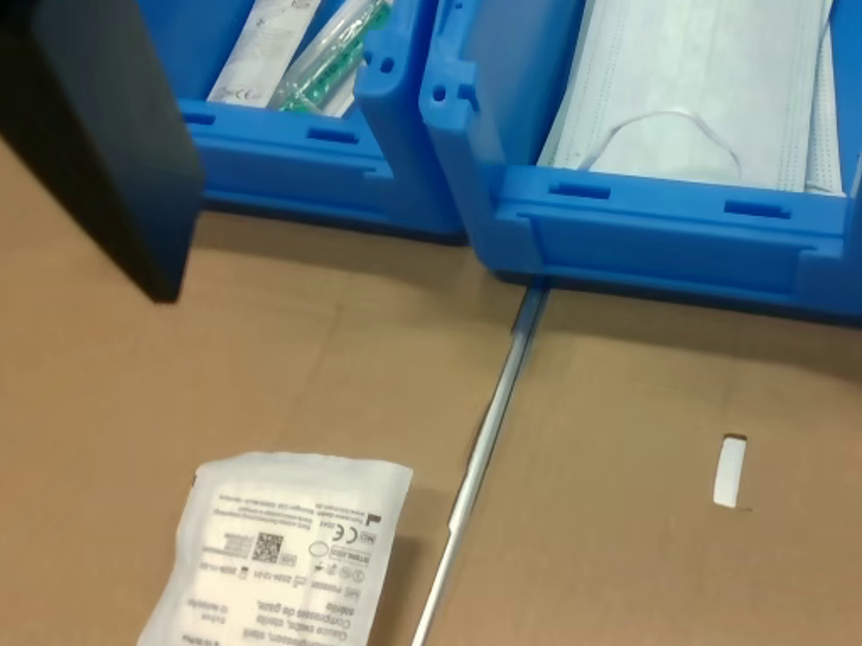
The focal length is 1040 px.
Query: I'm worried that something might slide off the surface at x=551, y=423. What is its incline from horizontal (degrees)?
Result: 0°
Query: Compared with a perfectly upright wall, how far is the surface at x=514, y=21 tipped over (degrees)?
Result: 0°
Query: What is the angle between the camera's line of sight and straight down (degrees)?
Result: 38°
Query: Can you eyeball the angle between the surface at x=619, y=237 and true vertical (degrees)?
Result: 10°
